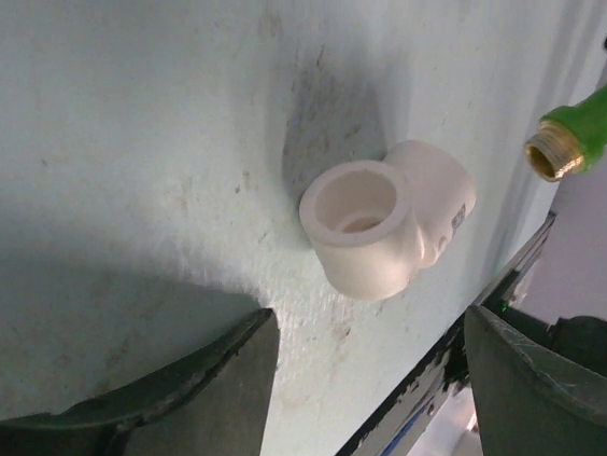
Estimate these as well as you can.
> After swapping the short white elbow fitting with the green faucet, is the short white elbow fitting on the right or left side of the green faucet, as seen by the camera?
Right
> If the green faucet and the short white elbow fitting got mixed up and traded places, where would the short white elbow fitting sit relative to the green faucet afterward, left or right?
Right
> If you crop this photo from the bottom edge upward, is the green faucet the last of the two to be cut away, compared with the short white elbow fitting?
Yes
